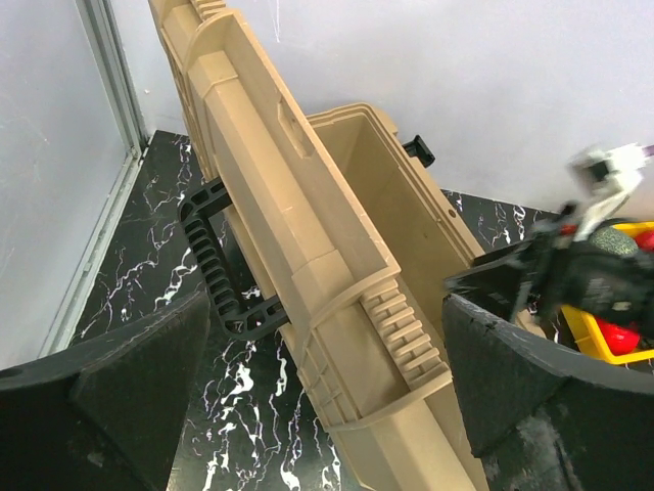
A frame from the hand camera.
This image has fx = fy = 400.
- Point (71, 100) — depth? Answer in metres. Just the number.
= 0.513
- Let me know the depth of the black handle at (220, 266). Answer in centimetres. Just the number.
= 34.0
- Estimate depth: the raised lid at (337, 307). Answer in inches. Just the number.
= 7.9
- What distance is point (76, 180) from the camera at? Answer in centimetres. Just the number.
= 55.4
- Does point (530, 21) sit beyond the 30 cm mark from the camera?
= yes
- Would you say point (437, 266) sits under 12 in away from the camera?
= no
